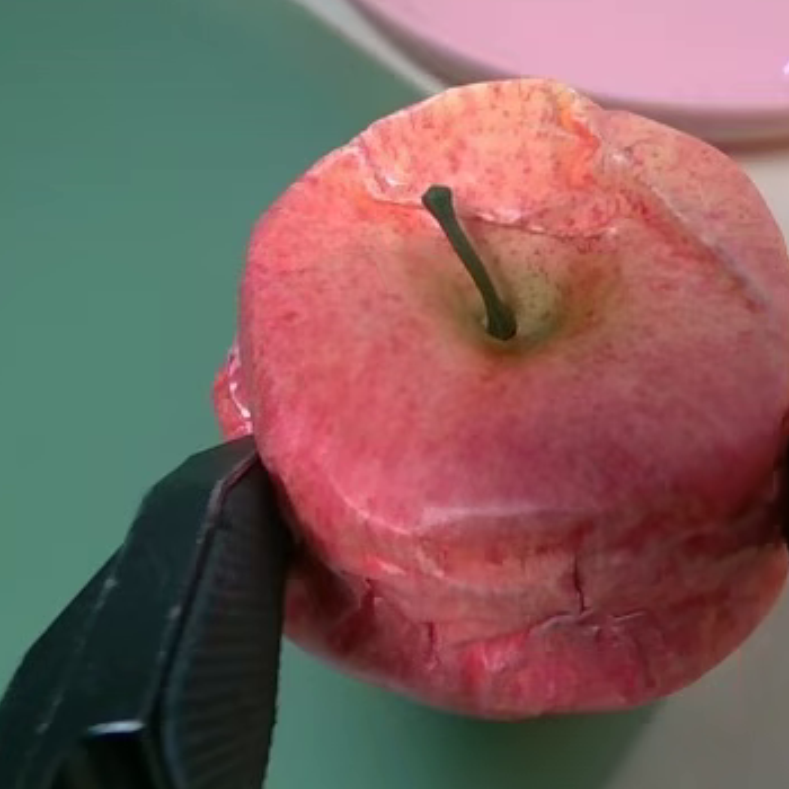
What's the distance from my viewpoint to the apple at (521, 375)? 8.4 centimetres
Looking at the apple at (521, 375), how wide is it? 5.7 centimetres
